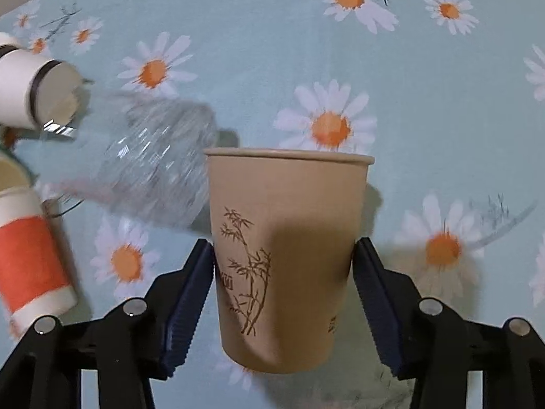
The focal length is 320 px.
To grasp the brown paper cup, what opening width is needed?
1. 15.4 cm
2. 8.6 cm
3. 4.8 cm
3
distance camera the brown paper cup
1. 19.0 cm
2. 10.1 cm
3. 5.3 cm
2
